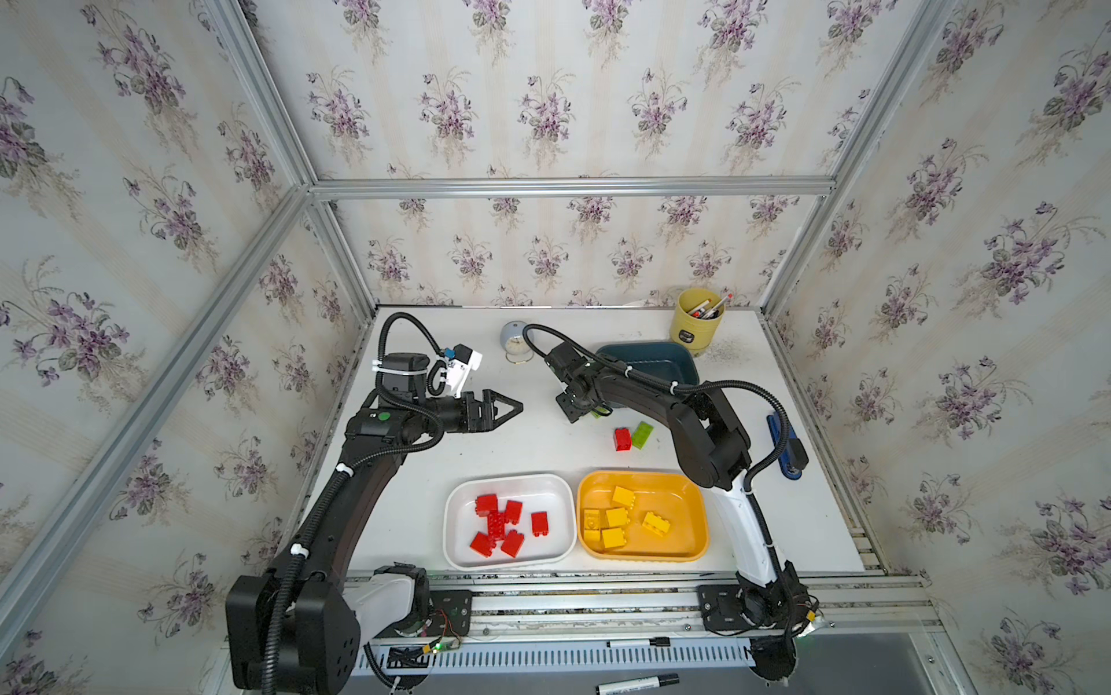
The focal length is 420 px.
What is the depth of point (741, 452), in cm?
60.3
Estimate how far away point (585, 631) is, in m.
0.734
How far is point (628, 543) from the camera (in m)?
0.810
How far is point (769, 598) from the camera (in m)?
0.637
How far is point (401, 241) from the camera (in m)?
1.142
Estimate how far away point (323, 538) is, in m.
0.427
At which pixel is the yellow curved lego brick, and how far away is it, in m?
(591, 519), 0.851 m
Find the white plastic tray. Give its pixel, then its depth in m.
(489, 522), 0.814 m
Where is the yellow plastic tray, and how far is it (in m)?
(624, 516), 0.829 m
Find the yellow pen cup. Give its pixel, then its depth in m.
(699, 314), 1.082 m
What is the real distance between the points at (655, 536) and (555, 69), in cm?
95.4
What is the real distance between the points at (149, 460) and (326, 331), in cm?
51.2
